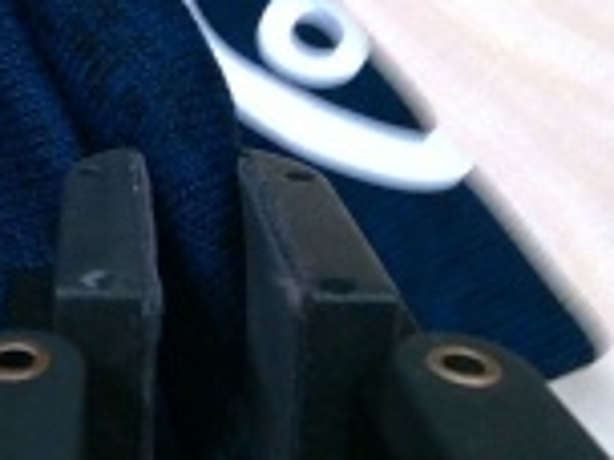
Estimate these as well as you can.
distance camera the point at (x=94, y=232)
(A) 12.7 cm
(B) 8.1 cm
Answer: B
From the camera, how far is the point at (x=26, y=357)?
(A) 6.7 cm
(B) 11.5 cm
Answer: A
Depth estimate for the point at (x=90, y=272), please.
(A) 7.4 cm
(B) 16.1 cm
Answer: A
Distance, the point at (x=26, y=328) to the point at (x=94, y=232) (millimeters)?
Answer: 12 mm
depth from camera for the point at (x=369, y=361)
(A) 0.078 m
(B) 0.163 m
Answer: A
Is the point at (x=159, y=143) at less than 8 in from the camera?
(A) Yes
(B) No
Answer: A
